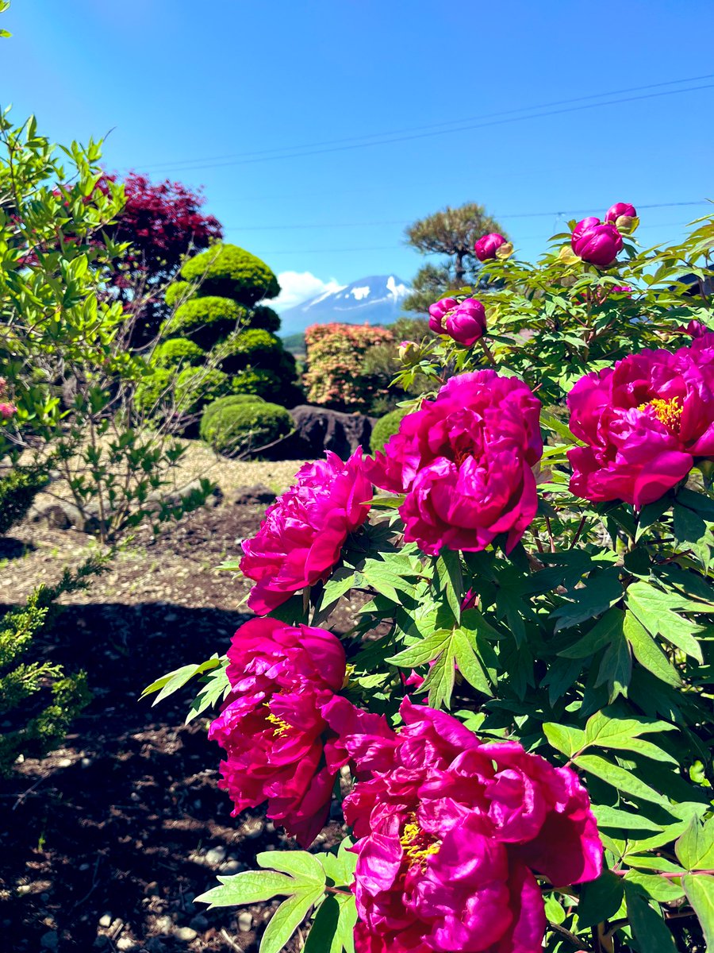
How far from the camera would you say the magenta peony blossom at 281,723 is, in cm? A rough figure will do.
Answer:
About 64 centimeters
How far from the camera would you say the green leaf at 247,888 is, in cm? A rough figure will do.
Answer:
About 62 centimeters
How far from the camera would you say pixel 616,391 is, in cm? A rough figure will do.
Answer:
About 64 centimeters
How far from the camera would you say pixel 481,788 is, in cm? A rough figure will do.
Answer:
About 58 centimeters
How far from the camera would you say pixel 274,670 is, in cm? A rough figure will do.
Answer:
About 63 centimeters
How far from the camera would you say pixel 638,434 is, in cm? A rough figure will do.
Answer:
About 62 centimeters
